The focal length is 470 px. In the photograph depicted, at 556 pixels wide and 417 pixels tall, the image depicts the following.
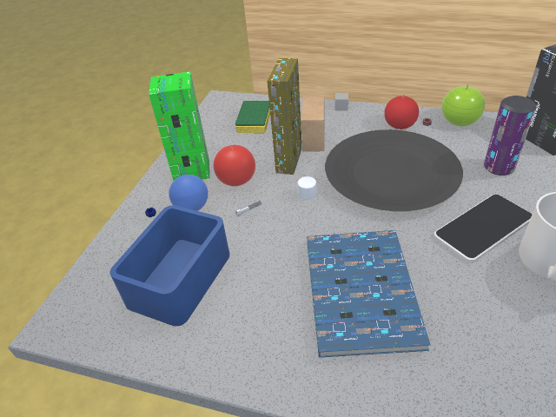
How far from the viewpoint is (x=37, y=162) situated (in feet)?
7.008

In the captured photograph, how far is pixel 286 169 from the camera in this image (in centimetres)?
87.3

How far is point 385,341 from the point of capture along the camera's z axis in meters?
0.588

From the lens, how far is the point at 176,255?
0.739 meters

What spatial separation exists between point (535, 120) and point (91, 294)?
83.6 cm

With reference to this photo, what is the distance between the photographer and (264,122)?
979mm

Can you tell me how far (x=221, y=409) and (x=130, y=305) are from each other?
0.197 meters

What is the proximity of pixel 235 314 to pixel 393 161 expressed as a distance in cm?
43.2

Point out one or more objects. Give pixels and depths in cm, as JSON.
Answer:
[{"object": "can", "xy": [509, 135], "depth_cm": 77.3}, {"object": "cube", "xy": [341, 102], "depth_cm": 102.2}, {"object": "bin", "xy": [168, 261], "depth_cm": 73.2}, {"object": "cylinder", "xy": [307, 188], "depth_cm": 80.3}]

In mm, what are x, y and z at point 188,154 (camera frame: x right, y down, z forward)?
(-162, -99, 845)

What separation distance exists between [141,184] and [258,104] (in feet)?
1.053

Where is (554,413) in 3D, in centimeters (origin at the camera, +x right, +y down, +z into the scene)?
(31.0, 22.9, 52.2)

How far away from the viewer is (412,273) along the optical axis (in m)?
0.683

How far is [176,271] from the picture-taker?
0.715m

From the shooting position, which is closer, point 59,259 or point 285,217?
point 285,217

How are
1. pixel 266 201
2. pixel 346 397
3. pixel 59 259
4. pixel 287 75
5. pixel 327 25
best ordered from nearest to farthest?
1. pixel 346 397
2. pixel 287 75
3. pixel 266 201
4. pixel 327 25
5. pixel 59 259

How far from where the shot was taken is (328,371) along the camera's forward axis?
578 millimetres
